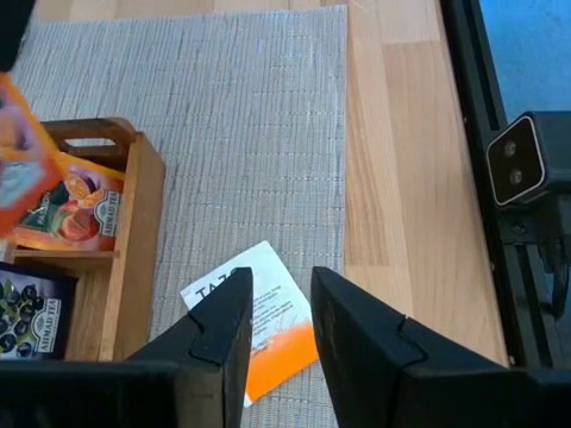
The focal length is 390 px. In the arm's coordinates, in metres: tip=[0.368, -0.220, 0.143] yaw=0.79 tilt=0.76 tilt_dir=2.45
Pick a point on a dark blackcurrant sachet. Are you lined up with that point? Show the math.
Dark blackcurrant sachet: at (5, 320)
Going straight down, the gripper lands at: (270, 339)
Error right in the picture ≈ -0.148 m
Error up in the picture ≈ 0.007 m
Picture right, in the arm's axes = (cos(yaw), sin(yaw)) = (cos(0.79), sin(0.79)) = (0.704, 0.710)
Picture up, in the arm's axes = (-sin(yaw), cos(yaw)) = (-0.710, 0.704)
Move = error right · picture right + error up · picture up = -0.148 · (0.704, 0.710) + 0.007 · (-0.710, 0.704) = (-0.109, -0.100) m
New position = tip + move = (0.368, -0.220) + (-0.109, -0.100) = (0.259, -0.320) m
Distance to move = √((-0.109)² + (-0.100)²) = 0.148 m
Lined up (within 0.02 m)? 0.148 ≥ 0.02, so no
